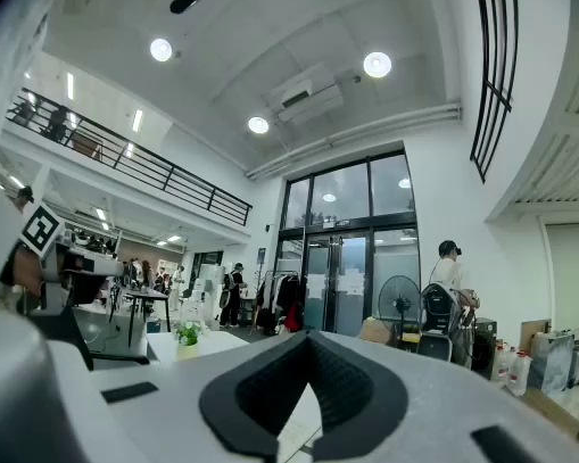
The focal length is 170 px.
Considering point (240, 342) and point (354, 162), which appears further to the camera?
point (354, 162)

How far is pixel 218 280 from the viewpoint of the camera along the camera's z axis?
4976mm

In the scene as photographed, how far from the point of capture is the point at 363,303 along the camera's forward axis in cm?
296.3

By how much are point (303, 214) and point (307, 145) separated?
1924 millimetres

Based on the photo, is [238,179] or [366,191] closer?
[366,191]

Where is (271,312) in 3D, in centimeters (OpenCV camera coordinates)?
(-47.2, 195.6, 387.4)

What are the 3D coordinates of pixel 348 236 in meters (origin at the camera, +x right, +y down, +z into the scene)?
(1.331, 0.091, 3.687)

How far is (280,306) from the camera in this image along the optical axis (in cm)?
352.7

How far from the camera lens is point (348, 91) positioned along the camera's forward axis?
11.398ft

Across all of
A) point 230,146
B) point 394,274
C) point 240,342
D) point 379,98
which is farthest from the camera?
point 230,146

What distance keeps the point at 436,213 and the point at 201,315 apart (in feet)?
22.102

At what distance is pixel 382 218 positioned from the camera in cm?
324.9

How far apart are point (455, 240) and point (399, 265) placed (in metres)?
1.096

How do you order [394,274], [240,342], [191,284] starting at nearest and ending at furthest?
[240,342]
[394,274]
[191,284]

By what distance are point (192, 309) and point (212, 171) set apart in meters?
4.558

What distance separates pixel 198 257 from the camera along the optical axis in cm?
702.0

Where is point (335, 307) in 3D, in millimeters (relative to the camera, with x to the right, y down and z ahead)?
(952, 1618, 3302)

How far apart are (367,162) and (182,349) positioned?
4775 mm

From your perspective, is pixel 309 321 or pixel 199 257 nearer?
pixel 309 321

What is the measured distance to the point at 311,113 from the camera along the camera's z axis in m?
3.844

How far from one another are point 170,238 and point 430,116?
8467 millimetres

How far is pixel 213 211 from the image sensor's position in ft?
15.730

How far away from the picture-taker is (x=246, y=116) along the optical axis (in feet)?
14.687
